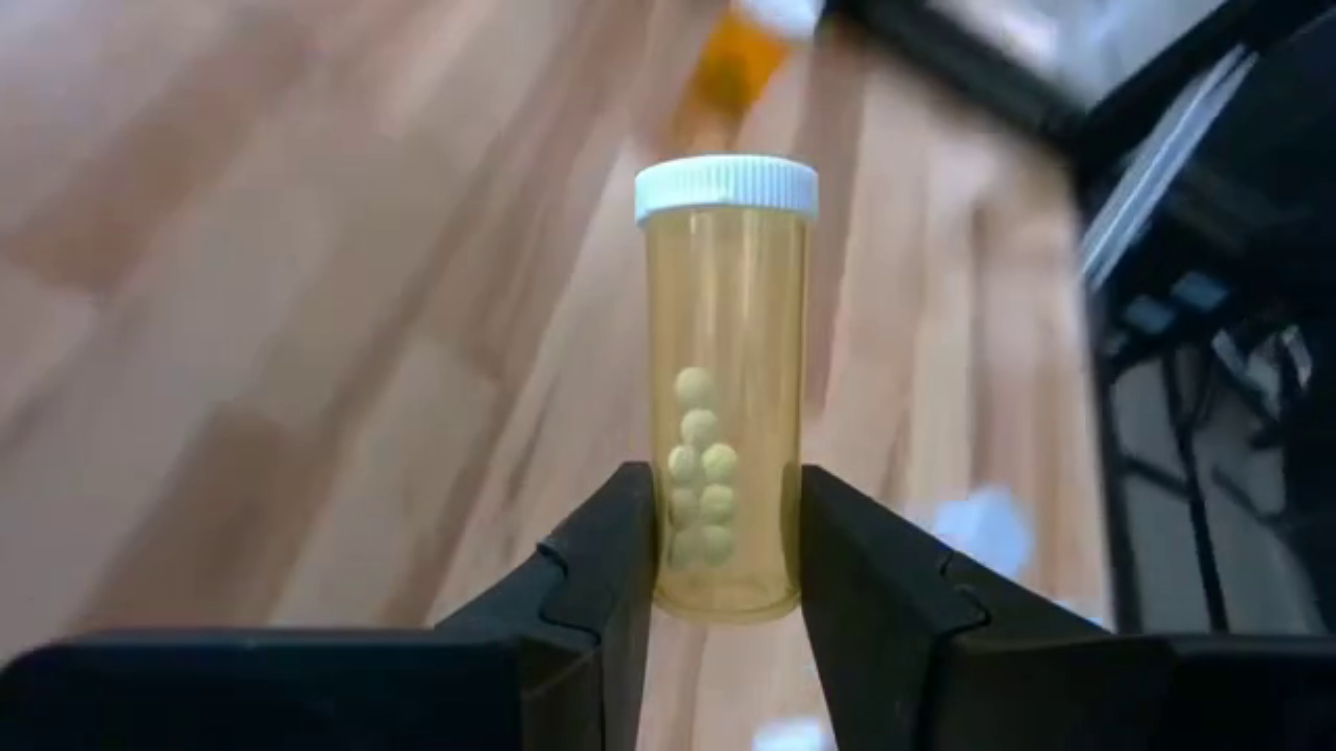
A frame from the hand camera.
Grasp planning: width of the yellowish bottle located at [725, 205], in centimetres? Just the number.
2.3

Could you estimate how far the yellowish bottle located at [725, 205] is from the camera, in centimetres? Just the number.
9.6

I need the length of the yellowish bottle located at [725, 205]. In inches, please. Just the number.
2.6

